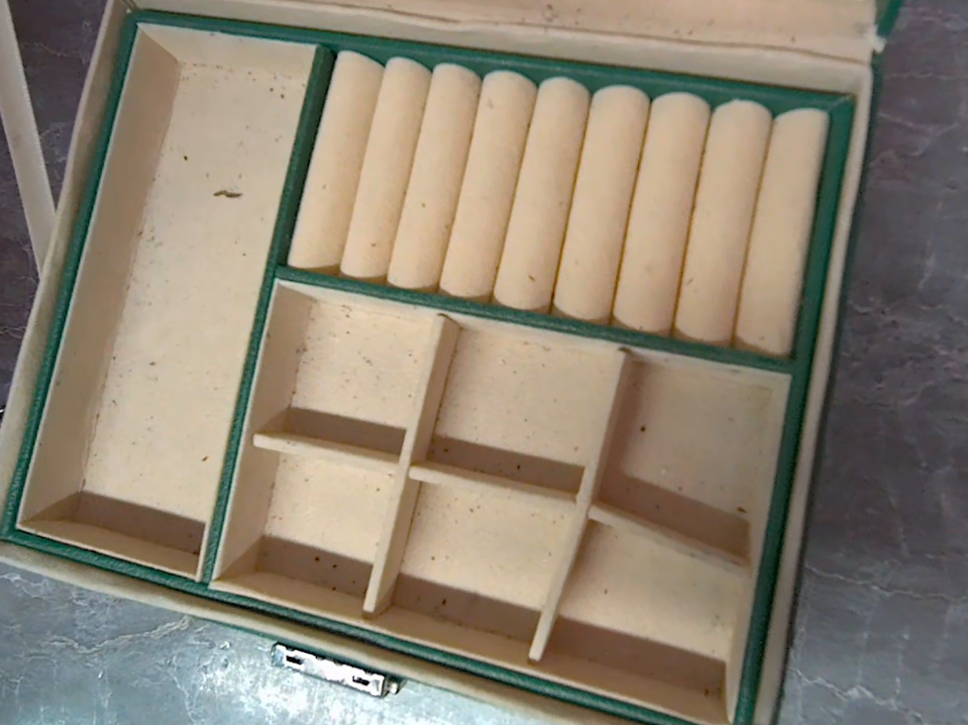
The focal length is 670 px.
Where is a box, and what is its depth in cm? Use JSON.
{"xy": [385, 461], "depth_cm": 18.6}
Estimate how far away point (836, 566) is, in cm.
21.5
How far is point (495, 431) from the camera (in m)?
0.194
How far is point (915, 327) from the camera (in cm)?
21.8
